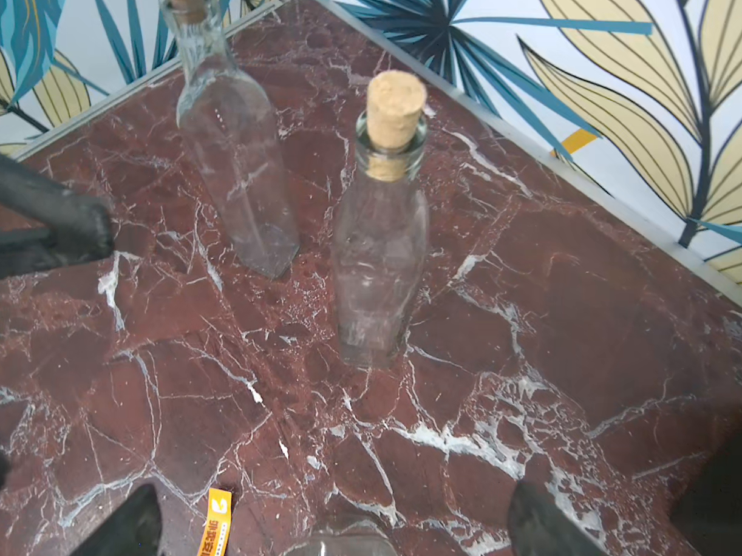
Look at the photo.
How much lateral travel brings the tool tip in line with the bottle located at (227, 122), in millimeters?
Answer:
left: 71
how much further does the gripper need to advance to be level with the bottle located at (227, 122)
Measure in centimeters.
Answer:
22
